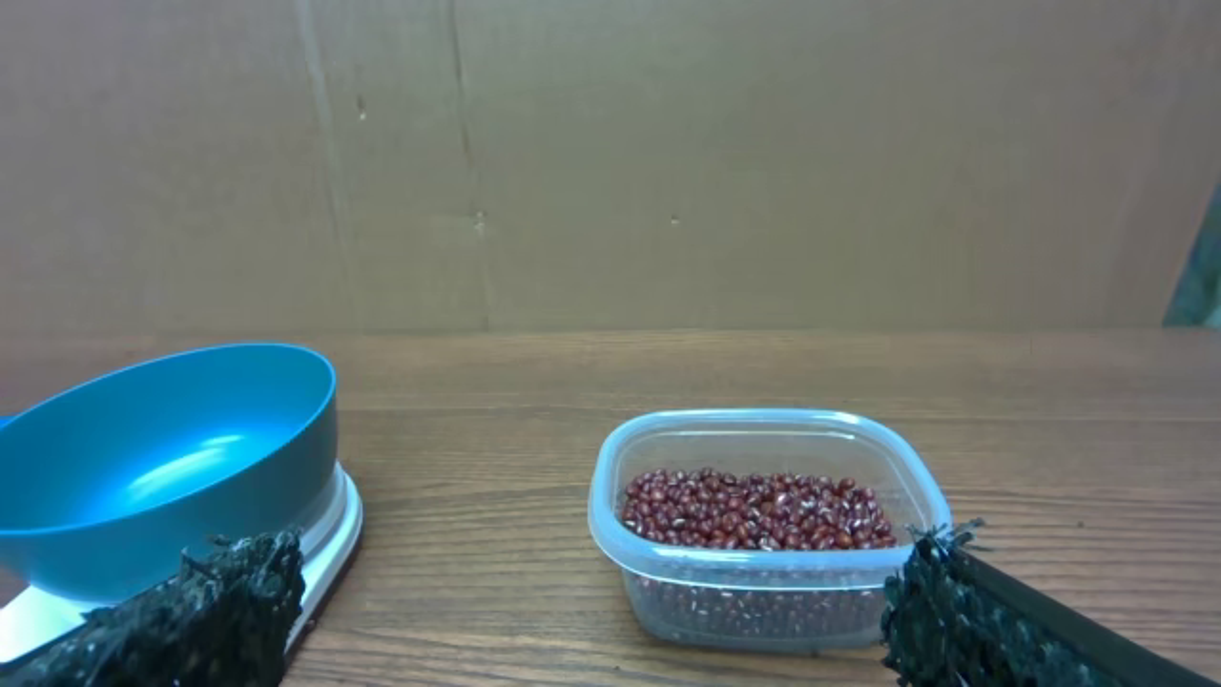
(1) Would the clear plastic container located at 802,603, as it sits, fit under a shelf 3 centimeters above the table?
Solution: nope
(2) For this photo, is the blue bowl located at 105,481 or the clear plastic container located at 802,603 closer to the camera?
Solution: clear plastic container
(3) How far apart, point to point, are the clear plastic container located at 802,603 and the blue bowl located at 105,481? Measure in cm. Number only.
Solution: 37.6
